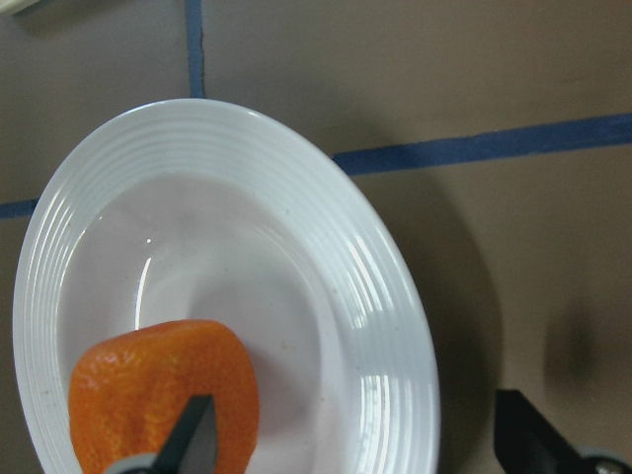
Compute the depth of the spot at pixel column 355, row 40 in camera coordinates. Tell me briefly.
Its depth is about 0.188 m.
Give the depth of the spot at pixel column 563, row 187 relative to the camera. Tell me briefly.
Depth: 0.156 m.
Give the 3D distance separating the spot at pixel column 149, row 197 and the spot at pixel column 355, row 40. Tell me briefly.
~0.113 m
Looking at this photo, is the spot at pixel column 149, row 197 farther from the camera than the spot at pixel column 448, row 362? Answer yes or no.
Yes.
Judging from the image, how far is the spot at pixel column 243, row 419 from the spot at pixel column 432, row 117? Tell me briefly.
I get 0.136 m.
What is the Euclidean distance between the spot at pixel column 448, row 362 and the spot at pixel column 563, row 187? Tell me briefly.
Approximately 0.076 m.
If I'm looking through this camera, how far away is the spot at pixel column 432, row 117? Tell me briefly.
About 0.175 m.
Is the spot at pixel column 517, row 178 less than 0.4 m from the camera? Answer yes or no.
Yes.
